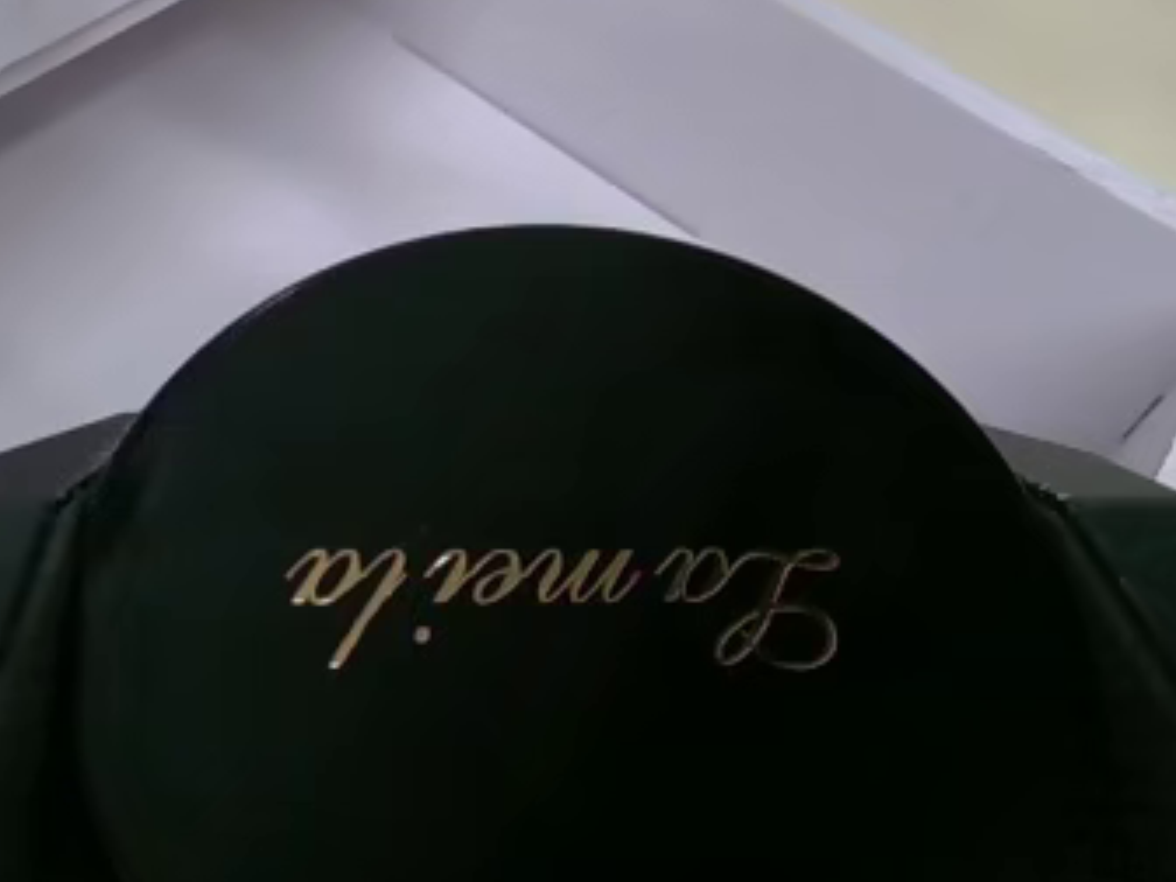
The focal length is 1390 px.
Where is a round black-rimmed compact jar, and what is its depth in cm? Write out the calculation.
Pixel: (582, 694)
Opposite edges: (76, 634), (1076, 762)
Size in pixels = √((1076 - 76)² + (762 - 634)²) = 1008 px
Actual size ≈ 5.0 cm
Distance = focal length × actual size / size in pixels = 1390 × 5.0 / 1008 = 6.9 cm
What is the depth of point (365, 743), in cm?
6.7
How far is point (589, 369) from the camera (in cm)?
7.8
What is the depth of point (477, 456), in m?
0.075
